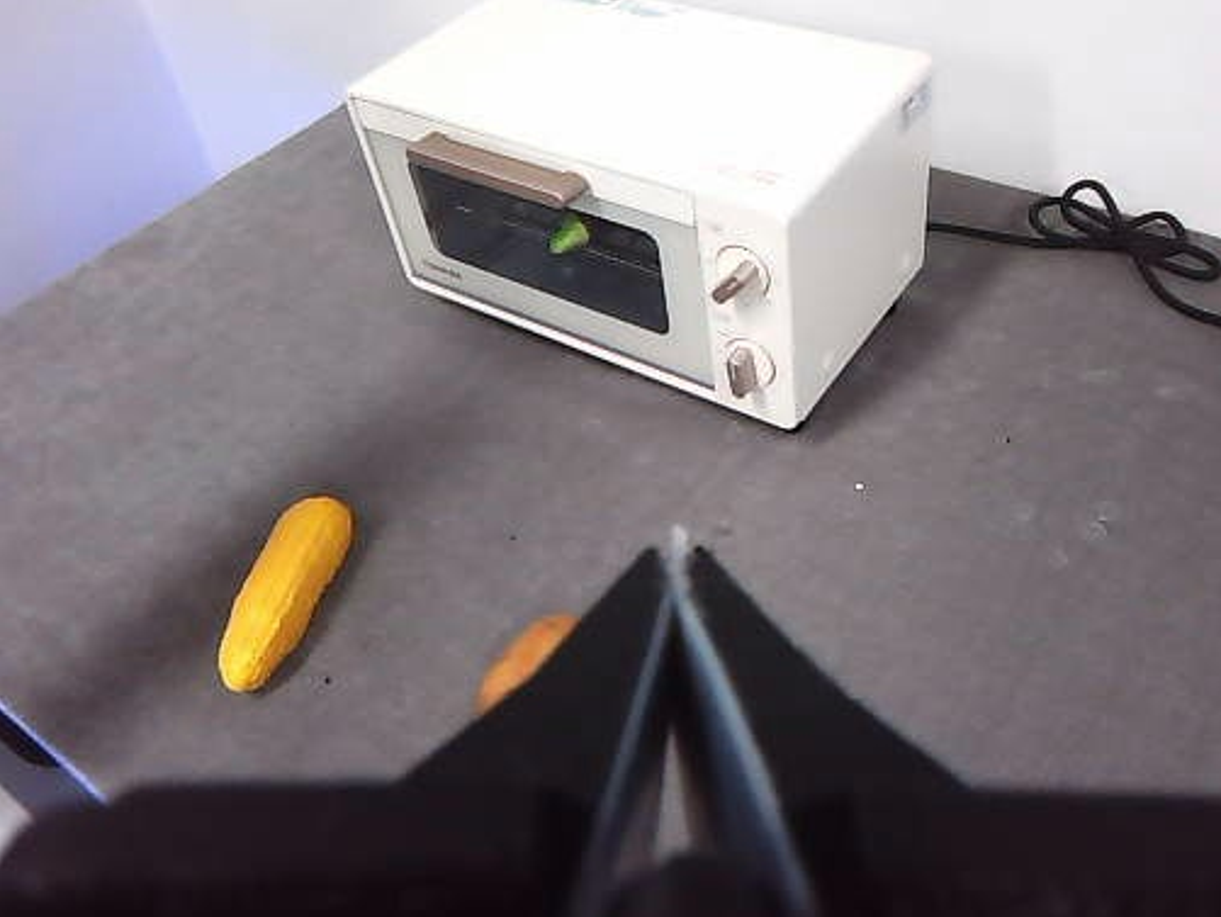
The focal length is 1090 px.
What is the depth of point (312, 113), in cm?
146.5
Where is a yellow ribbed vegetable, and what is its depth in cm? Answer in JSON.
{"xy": [288, 592], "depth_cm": 66.1}
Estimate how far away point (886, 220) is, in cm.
74.8
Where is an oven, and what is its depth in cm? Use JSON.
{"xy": [684, 74], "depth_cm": 73.9}
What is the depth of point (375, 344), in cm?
87.5
